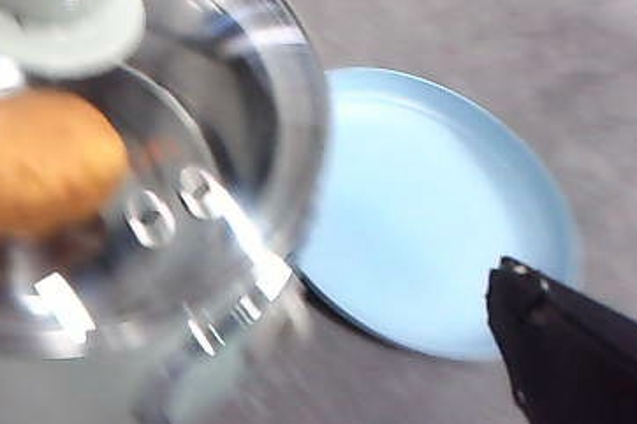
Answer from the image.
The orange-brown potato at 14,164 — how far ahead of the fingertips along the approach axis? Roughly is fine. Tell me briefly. 19cm ahead.
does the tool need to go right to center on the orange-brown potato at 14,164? No.
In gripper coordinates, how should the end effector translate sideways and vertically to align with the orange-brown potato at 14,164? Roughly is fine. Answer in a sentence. You'd move 9cm to the left and 6cm down.
